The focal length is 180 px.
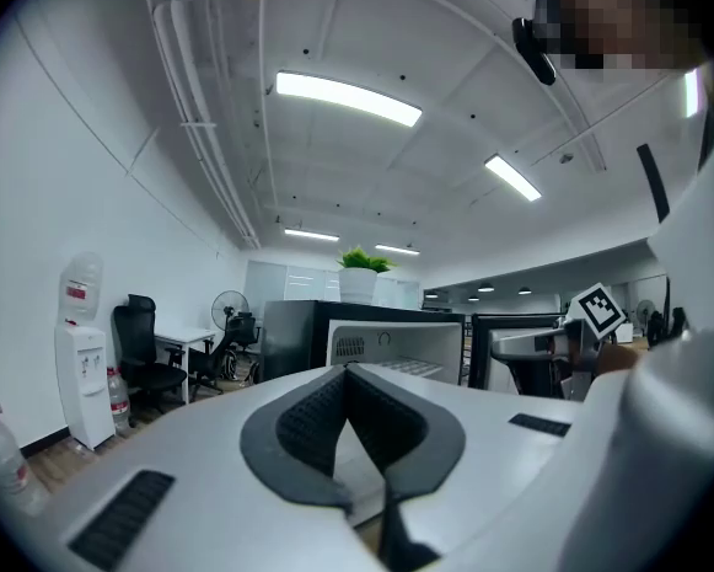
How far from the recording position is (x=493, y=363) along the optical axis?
0.378 m

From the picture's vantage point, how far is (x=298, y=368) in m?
0.229

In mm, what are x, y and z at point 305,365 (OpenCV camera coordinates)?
(-62, 98, 212)

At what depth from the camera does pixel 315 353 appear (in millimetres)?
206

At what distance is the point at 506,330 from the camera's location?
0.373 metres

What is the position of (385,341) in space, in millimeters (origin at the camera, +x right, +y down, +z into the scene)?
(84, 163, 535)

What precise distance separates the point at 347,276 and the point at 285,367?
0.848 ft

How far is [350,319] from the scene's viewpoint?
23.1 centimetres

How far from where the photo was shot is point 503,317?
378 millimetres

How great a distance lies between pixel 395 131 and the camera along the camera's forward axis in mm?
1923

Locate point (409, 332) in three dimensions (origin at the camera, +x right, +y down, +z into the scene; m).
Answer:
(0.161, 0.143, 0.551)

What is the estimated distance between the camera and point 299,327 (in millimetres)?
236

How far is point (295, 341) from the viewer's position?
243mm
